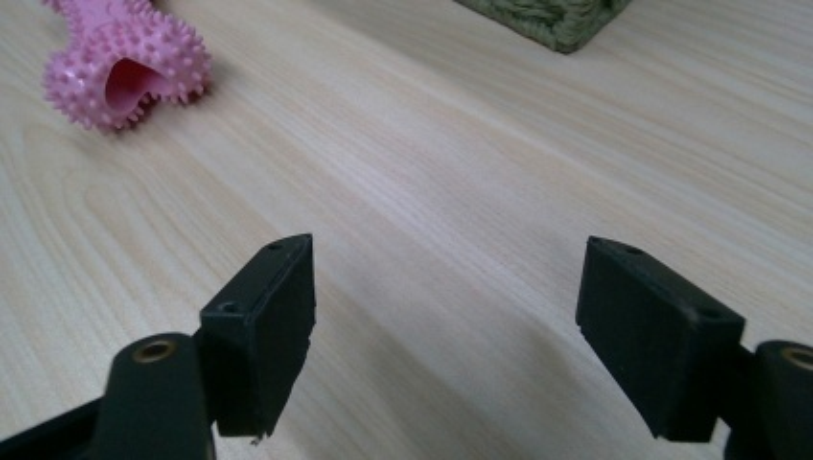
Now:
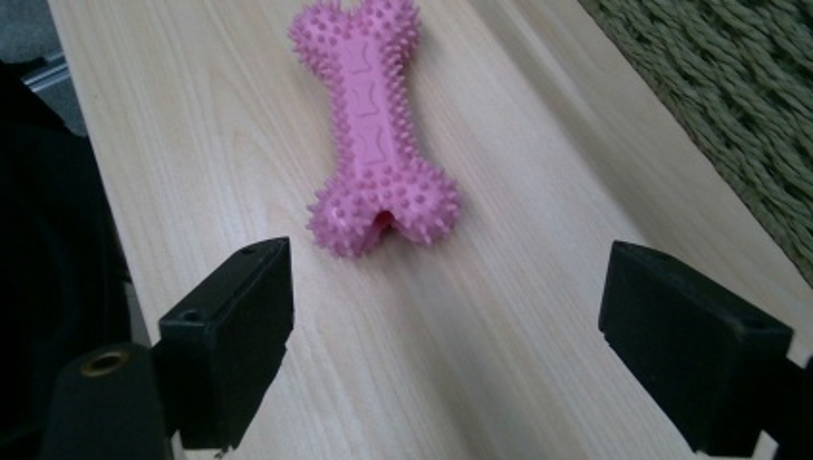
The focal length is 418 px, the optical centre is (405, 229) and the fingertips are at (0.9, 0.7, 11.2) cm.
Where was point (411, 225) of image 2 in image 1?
[156, 67]
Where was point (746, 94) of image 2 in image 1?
out of view
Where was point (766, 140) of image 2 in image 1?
out of view
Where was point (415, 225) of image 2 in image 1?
[161, 67]
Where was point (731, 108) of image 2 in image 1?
out of view
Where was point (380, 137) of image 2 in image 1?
[109, 7]
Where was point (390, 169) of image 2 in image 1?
[119, 24]
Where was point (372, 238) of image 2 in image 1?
[126, 99]
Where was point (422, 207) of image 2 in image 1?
[166, 52]
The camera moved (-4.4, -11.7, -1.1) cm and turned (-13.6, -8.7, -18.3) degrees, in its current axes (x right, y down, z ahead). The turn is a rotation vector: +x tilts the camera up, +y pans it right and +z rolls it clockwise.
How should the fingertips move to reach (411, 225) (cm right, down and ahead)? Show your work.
In image 1: (156, 67)
Lens distortion: small
Without the rotation = (156, 67) rotated by (13.6, 8.7, 18.3) degrees = (287, -113)
Shift in y = -113 - 225 = -338 px
Pixels from centre = -113 - 229 = -342 px
Depth = (focal length * move down - pixels from centre * move ahead) / shift = (418 * (-11.7) - (-342) * (-1.1)) / (-338) = (-4890.6 - 376.2) / (-338) = -5266.8 / (-338) = 15.6 cm
Right of the camera = (x - centre x) * depth / focal length = (411 - 405) * 15.6 / 418 = 0.2 cm
Down from the camera = (y - centre y) * depth / focal length = (225 - 229) * 15.6 / 418 = -0.1 cm
Offset = (right, down, depth) - fingertips = (0.2, -0.1, 15.6) - (0.9, 0.7, 11.2) = (-0.7, -0.8, 4.4) cm
Would closing now pinch that exact spot? no
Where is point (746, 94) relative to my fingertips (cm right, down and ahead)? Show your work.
In image 1: out of view, so can't triangulate
Estimated depth ~ 14.3 cm
Right of the camera ~ 11.8 cm
Down from the camera ~ -4.7 cm
Offset = (right, down, depth) - fingertips = (11.8, -4.7, 14.3) - (0.9, 0.7, 11.2) = (10.9, -5.4, 3.1) cm
Would closing now pinch that exact spot? no
